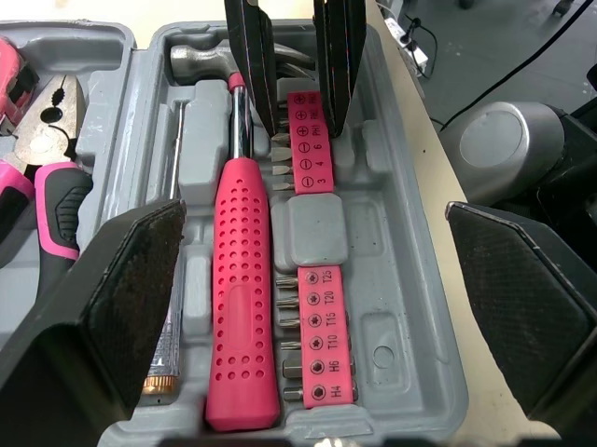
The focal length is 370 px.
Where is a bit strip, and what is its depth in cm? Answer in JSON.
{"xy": [308, 140], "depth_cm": 16.0}
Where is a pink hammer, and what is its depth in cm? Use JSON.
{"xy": [244, 298], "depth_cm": 13.2}
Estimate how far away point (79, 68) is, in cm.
19.4
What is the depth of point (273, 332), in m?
0.134
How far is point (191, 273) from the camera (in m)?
0.142
